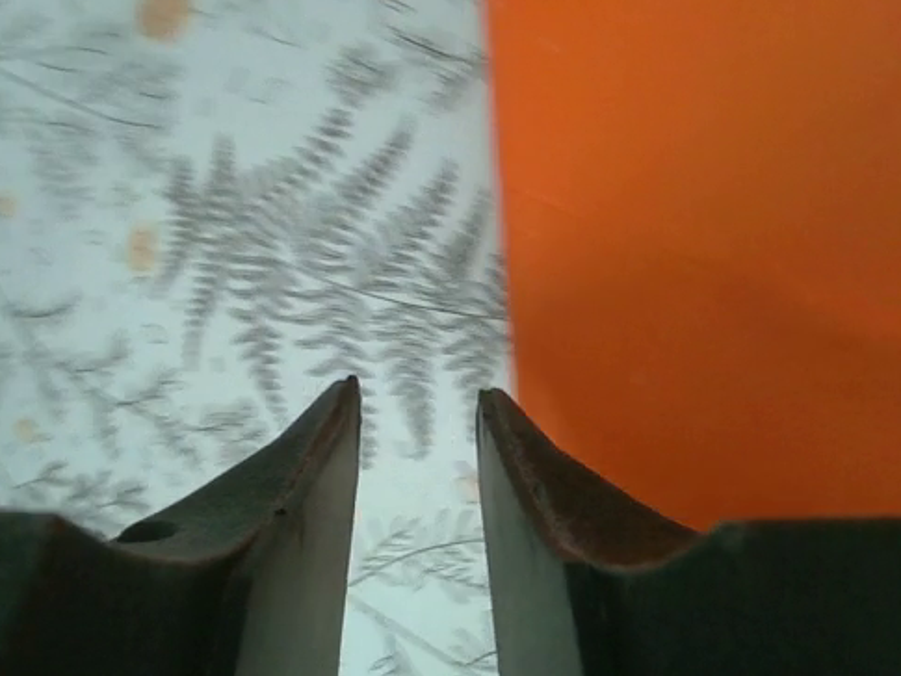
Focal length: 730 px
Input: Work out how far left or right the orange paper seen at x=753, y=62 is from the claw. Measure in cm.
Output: 7 cm right.
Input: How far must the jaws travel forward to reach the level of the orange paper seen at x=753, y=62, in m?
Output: 0.07 m.
